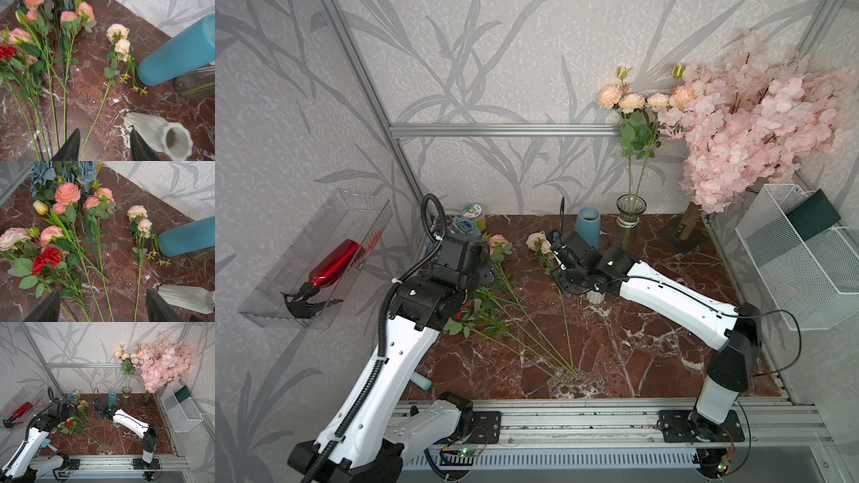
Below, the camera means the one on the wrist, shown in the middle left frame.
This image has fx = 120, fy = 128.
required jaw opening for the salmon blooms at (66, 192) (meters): 0.067
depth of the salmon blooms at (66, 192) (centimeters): 31.7
